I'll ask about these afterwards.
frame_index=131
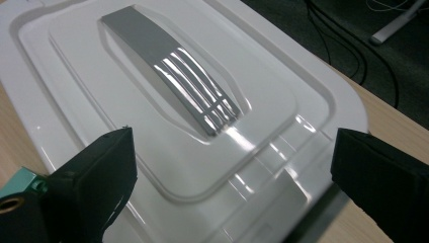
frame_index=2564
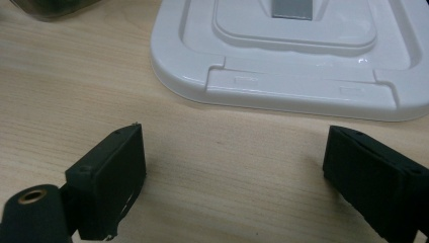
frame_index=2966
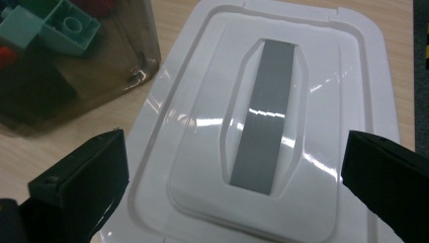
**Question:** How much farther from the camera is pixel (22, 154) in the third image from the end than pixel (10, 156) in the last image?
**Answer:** 9 centimetres.

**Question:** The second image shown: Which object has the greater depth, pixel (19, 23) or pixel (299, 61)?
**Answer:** Pixel (19, 23).

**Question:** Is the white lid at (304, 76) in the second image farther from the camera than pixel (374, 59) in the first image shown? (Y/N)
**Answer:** N.

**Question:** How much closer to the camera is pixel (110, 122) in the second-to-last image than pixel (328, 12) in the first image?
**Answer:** 132 centimetres.

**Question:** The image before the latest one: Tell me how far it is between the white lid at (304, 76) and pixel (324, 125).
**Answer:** Roughly 3 centimetres.

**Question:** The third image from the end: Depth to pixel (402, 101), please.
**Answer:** Roughly 113 centimetres.

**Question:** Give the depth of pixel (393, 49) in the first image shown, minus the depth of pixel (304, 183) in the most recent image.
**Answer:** 118 centimetres.

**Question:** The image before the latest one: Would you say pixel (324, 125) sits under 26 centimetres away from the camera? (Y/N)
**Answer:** Y.

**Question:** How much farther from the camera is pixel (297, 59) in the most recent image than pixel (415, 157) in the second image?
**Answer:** 7 centimetres.

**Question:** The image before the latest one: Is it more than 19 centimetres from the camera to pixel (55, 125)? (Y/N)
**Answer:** N.

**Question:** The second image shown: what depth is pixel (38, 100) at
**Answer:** Roughly 12 centimetres.

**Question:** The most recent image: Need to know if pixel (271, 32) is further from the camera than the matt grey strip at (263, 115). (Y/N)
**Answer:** Y.

